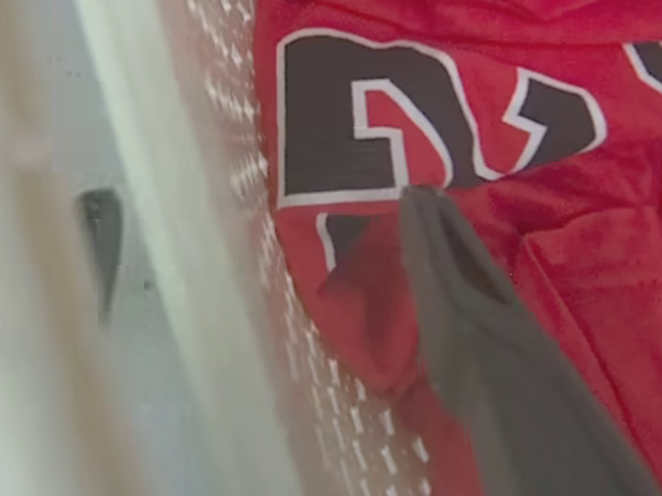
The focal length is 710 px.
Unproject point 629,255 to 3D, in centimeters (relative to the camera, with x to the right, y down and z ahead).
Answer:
(8.0, 0.2, 19.8)

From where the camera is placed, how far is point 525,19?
0.197 metres

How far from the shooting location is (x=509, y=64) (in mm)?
201

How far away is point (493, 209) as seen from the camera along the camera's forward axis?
0.664ft

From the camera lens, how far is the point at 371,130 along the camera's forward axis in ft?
0.646

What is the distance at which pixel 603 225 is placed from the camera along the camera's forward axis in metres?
0.201

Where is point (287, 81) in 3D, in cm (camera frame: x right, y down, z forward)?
(-1.2, -4.8, 19.8)

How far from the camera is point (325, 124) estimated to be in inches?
7.74

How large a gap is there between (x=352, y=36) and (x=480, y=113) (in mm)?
42

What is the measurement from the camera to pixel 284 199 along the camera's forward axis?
192 millimetres

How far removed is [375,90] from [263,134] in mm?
34

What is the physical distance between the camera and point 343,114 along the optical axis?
0.197 meters

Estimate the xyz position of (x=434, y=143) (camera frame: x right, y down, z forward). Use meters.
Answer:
(0.029, -0.029, 0.198)

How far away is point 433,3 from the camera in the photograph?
0.642 feet
